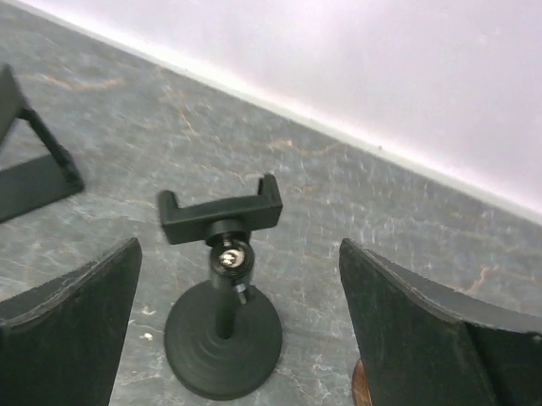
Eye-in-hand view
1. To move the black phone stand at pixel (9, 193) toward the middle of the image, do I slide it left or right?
right
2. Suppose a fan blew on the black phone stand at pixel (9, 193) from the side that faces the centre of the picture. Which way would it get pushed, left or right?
left
